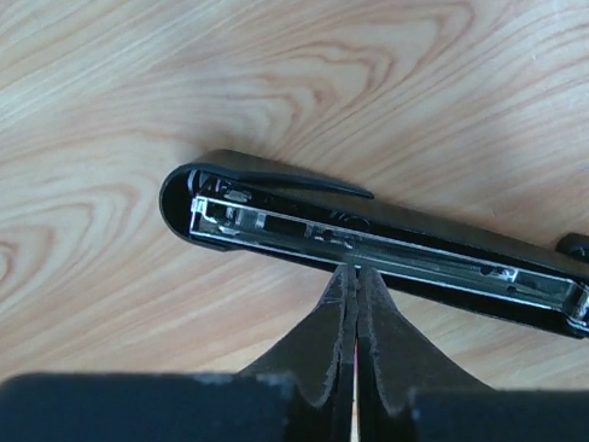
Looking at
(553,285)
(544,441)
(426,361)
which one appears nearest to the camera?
(544,441)

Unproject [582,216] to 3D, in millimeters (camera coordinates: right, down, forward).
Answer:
(106, -1, 180)

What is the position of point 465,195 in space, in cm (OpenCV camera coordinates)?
(6.2, -0.9, 18.2)

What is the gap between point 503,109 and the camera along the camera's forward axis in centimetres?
16.9

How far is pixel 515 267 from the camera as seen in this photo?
6.36 inches

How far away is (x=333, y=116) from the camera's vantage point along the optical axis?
0.582 ft

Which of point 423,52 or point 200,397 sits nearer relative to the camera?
point 200,397

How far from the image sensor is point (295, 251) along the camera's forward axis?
0.166m

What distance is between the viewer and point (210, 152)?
0.182 m

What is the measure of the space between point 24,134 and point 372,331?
6.10 inches

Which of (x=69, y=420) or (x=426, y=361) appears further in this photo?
(x=426, y=361)

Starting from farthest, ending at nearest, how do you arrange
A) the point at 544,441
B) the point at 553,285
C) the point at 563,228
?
the point at 563,228 > the point at 553,285 > the point at 544,441

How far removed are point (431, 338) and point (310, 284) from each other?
5.4 centimetres

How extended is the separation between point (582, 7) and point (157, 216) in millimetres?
162

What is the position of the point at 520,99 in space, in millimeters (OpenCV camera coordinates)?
(76, -41, 167)

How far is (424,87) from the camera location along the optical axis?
17.0cm

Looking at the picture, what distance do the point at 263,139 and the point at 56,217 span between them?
8.4cm

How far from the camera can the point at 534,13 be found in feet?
0.515

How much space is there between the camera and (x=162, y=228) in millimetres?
201

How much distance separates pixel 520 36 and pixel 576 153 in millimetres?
46

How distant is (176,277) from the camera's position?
0.683 feet

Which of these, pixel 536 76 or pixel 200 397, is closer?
pixel 200 397

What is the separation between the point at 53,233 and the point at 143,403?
190 millimetres
